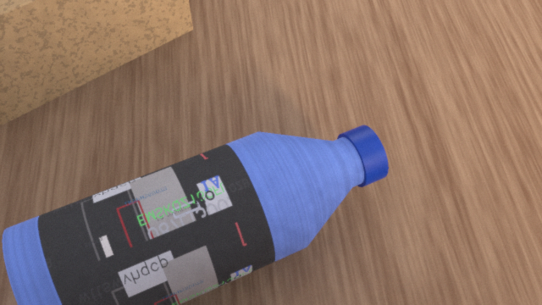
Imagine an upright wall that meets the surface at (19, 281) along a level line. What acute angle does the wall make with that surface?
Approx. 72 deg.

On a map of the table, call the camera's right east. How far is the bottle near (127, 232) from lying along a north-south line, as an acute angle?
Approx. 65 deg.

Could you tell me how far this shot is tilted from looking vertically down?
Approx. 35 deg.

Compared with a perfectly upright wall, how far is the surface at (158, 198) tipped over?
Approx. 86 deg.

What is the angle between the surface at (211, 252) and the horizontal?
Approx. 54 deg.

